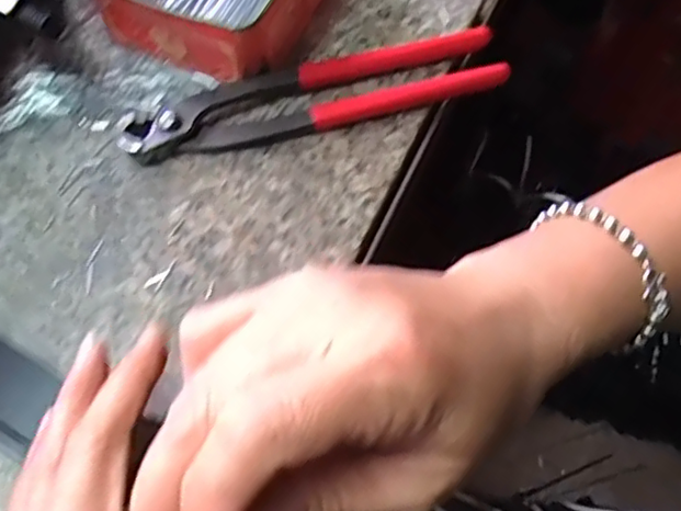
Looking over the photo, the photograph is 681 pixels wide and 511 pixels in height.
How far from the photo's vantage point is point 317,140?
342mm

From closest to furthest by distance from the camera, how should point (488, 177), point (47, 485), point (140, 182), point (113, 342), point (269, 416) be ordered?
1. point (269, 416)
2. point (47, 485)
3. point (113, 342)
4. point (140, 182)
5. point (488, 177)

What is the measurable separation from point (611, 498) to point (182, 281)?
3.158 feet

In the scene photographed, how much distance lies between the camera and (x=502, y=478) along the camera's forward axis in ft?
3.39

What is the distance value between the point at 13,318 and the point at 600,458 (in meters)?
0.98

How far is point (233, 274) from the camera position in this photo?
0.31 meters

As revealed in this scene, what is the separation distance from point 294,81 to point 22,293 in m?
0.17

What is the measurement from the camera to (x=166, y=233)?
318 millimetres

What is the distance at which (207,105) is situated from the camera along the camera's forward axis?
33.9cm

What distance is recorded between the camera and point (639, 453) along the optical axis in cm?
105.0

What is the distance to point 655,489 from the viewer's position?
105.4cm

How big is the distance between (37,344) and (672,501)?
3.440 feet

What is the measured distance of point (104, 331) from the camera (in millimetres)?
295

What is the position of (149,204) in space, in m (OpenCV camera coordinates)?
(-0.092, -0.025, 0.324)

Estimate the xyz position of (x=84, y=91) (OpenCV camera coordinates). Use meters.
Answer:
(-0.133, -0.085, 0.350)

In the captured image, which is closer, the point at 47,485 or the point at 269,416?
the point at 269,416

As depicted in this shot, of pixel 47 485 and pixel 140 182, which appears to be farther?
pixel 140 182

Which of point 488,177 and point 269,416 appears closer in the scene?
point 269,416

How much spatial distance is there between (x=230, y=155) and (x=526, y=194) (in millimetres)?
738

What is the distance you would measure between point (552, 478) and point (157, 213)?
914mm

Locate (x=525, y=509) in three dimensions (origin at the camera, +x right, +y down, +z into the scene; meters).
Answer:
(0.119, 0.163, 0.431)

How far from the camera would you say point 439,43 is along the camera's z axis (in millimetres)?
356

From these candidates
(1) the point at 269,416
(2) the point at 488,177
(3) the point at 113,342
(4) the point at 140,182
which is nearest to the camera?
(1) the point at 269,416
